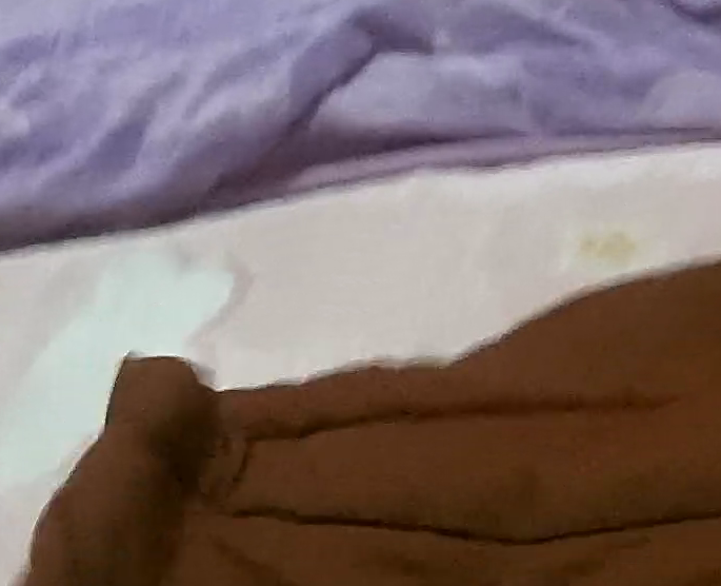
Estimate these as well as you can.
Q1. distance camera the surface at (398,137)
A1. Roughly 43.0 centimetres.

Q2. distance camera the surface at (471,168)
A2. Roughly 42.1 centimetres.

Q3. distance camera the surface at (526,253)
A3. Roughly 34.1 centimetres.

